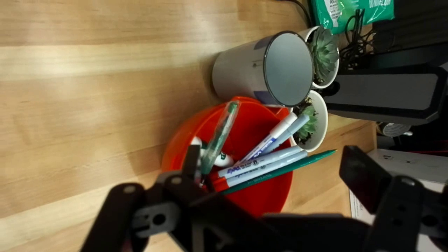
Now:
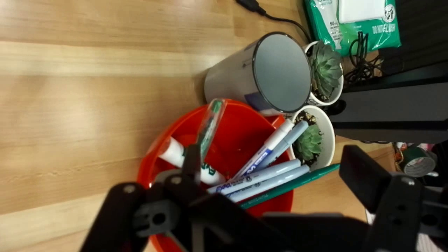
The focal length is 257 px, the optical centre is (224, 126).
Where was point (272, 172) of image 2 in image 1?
[276, 156]
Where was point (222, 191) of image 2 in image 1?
[233, 173]
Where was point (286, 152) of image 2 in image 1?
[288, 140]
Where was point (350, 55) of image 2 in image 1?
[346, 31]
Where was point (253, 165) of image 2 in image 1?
[259, 151]
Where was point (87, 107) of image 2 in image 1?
[108, 103]
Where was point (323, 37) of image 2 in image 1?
[323, 17]
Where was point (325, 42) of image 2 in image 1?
[324, 22]
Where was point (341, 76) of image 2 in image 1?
[337, 59]
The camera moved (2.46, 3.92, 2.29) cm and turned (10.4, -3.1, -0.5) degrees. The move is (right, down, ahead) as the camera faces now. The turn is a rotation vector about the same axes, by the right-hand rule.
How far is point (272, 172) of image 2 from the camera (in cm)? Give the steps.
In image 1: (276, 156)
Lens distortion: small
Corrected for the turn = (276, 156) rotated by (-10.4, 3.1, 0.5) degrees = (293, 206)
Parallax in y = 206 - 172 = 34 px
Pixels from centre = 206 - 126 = 80 px
Depth = (focal length * move down - pixels from centre * move ahead) / parallax = (257 * 3.92 - 80 * 2.29) / 34 = (1007.44 - 183.2) / 34 = 824.24 / 34 = 24.2 cm
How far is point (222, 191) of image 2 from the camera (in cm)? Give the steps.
In image 1: (233, 173)
Lens distortion: small
Corrected for the turn = (233, 173) rotated by (-10.4, 3.1, 0.5) degrees = (247, 224)
Parallax in y = 224 - 191 = 33 px
Pixels from centre = 224 - 126 = 98 px
Depth = (focal length * move down - pixels from centre * move ahead) / parallax = (257 * 3.92 - 98 * 2.29) / 33 = (1007.44 - 224.42) / 33 = 783.02 / 33 = 23.7 cm
